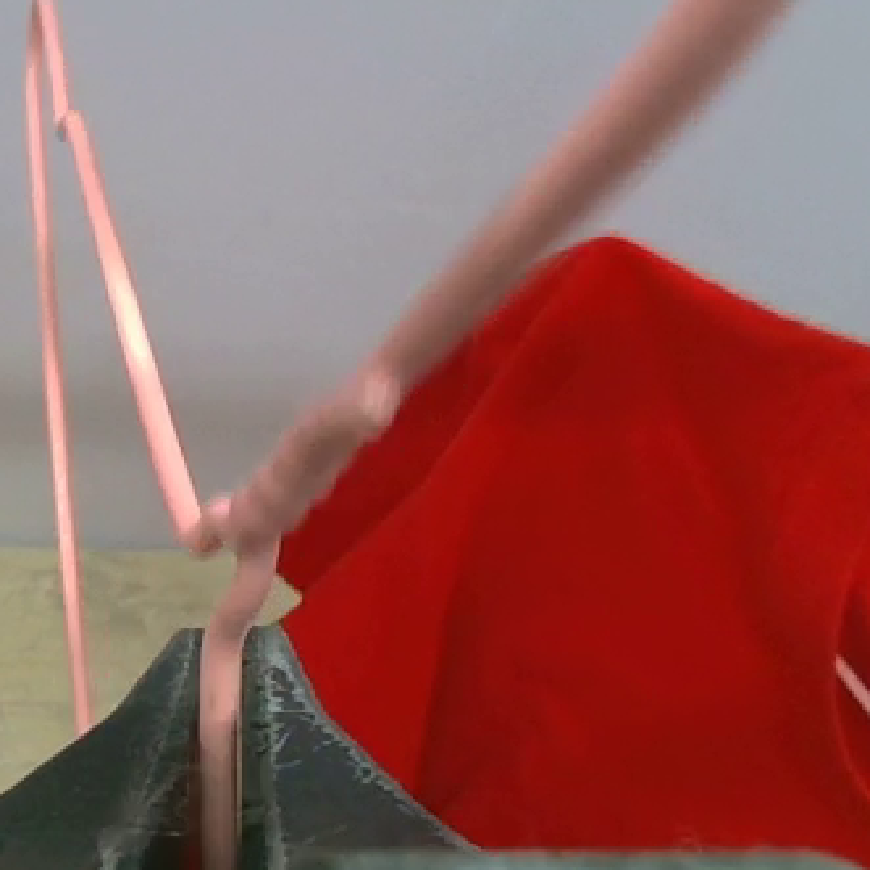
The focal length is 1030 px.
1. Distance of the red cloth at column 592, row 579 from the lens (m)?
0.35 m.
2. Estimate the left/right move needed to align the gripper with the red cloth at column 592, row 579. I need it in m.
0.11 m to the right.
